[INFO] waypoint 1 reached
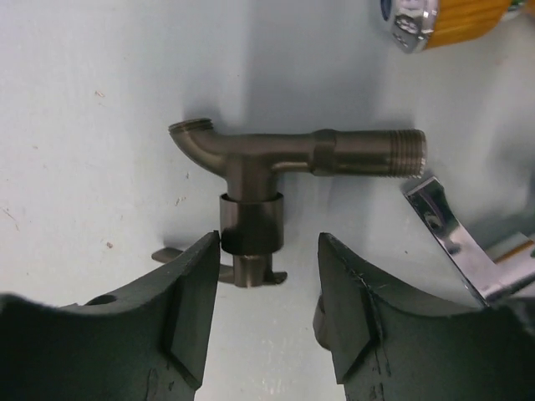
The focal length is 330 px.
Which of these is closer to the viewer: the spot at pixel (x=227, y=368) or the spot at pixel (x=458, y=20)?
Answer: The spot at pixel (x=458, y=20)
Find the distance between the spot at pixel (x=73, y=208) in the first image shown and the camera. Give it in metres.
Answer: 0.189 meters
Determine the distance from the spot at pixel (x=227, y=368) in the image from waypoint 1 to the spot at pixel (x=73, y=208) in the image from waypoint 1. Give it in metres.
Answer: 0.136 meters
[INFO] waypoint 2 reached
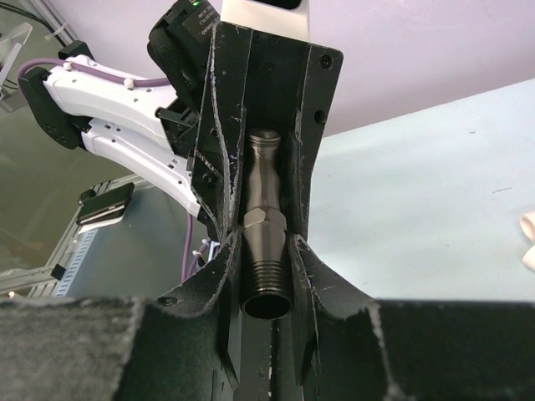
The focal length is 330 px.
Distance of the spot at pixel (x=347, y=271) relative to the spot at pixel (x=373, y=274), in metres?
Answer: 0.036 meters
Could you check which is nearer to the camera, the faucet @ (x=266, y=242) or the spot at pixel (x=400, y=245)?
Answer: The faucet @ (x=266, y=242)
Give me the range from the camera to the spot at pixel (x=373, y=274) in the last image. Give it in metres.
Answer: 0.457 meters
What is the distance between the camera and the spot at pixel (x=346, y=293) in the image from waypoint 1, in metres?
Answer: 0.090 meters
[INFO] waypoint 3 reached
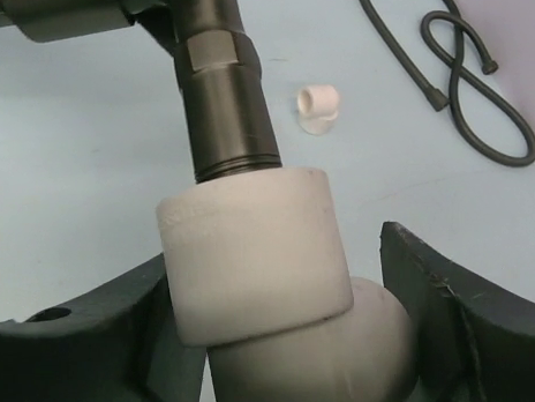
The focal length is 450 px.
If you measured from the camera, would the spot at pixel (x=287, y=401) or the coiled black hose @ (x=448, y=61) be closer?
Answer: The spot at pixel (x=287, y=401)
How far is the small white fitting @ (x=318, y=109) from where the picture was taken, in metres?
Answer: 0.456 meters
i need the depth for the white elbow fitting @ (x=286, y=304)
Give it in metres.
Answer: 0.087 meters
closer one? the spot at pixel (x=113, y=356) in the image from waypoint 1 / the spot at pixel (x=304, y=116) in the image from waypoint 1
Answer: The spot at pixel (x=113, y=356) in the image from waypoint 1
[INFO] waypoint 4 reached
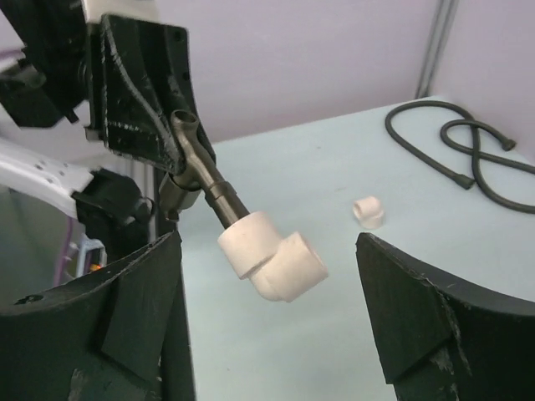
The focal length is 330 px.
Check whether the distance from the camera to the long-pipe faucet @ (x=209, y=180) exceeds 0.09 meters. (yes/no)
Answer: Yes
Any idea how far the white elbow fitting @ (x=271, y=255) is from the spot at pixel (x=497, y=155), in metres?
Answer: 0.667 meters
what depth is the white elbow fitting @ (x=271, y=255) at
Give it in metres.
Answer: 0.190 meters
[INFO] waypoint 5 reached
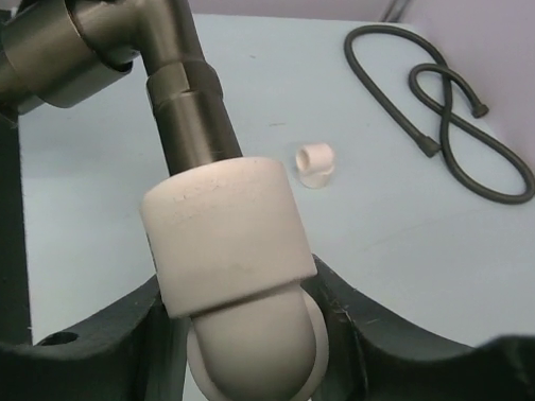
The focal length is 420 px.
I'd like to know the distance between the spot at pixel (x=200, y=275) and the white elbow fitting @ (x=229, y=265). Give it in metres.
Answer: 0.007 meters
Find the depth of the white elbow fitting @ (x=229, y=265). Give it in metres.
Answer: 0.093 meters
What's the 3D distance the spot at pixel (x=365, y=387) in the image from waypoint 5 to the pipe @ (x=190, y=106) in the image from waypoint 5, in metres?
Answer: 0.080 meters
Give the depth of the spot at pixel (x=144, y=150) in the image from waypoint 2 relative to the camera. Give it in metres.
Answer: 0.458 meters
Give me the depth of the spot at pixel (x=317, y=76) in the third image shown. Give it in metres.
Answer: 0.543 meters
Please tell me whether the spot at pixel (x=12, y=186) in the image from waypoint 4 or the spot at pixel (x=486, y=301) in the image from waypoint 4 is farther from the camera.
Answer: The spot at pixel (x=12, y=186) in the image from waypoint 4
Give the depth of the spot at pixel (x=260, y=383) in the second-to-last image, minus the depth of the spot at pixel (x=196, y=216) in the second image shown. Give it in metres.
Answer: -0.079 meters
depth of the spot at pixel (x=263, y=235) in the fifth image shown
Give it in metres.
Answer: 0.096 meters
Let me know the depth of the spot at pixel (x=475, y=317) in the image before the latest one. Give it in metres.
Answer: 0.062 meters
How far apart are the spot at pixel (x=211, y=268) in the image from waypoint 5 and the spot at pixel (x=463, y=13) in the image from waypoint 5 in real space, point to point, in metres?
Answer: 0.798 meters
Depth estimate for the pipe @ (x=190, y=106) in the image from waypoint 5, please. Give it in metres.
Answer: 0.111 meters
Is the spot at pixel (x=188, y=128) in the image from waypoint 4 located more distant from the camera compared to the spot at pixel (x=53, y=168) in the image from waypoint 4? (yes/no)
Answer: No
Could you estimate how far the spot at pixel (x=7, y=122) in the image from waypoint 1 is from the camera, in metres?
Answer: 0.177 meters
